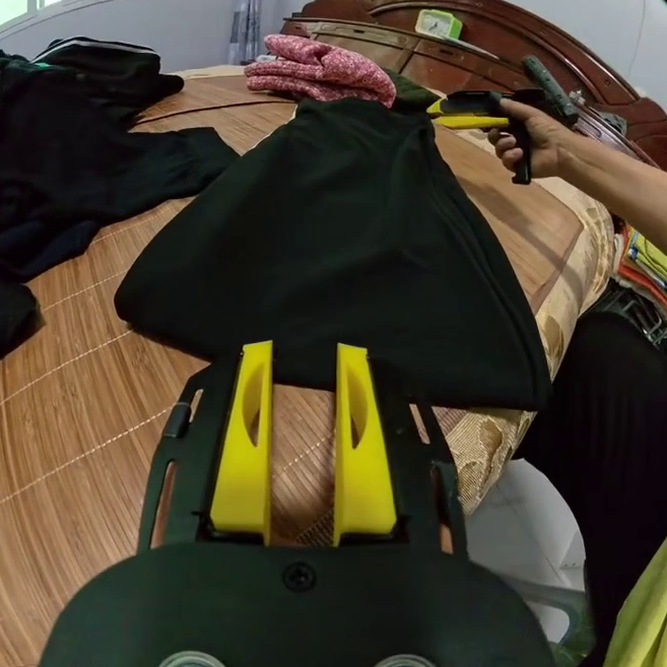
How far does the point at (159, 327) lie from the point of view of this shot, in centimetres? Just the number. 19.6
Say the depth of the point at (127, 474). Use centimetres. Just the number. 14.3
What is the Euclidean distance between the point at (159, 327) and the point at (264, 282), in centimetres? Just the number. 9.6
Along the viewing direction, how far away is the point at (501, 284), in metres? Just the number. 0.295
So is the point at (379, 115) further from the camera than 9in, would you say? Yes.
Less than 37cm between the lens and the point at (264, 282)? Yes.
